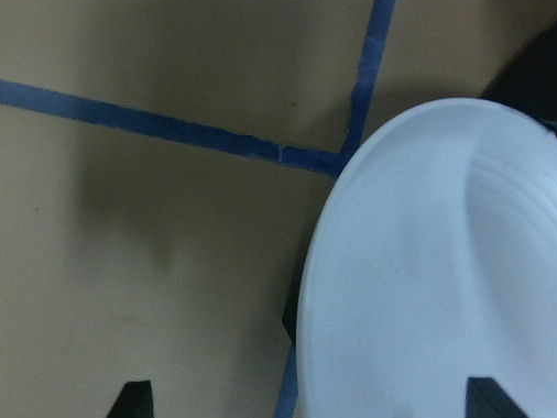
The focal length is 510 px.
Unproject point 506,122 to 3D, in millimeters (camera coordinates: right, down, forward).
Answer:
(92, -35, 209)

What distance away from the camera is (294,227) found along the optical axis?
0.782 feet

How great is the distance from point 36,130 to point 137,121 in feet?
0.132

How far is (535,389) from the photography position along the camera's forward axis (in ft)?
0.777

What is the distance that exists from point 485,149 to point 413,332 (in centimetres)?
8.4

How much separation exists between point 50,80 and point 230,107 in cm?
7.4

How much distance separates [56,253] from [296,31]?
141 mm

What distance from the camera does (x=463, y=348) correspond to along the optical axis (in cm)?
23.0

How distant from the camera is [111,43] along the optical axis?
0.207m

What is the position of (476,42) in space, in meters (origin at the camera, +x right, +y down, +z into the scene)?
(0.092, -0.078, 0.240)

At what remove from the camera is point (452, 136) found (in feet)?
0.676

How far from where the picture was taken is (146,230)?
8.81 inches

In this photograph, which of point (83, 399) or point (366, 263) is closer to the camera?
point (366, 263)

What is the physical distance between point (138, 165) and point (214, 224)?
0.042 metres

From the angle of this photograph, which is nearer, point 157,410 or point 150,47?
point 150,47

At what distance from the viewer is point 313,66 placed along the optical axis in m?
0.226

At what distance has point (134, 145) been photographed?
21.6 centimetres

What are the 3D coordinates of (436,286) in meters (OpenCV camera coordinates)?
(0.069, 0.034, 0.224)

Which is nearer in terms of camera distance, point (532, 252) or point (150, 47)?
point (150, 47)

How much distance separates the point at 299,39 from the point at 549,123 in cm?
11.2

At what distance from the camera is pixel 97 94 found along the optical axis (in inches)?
8.24
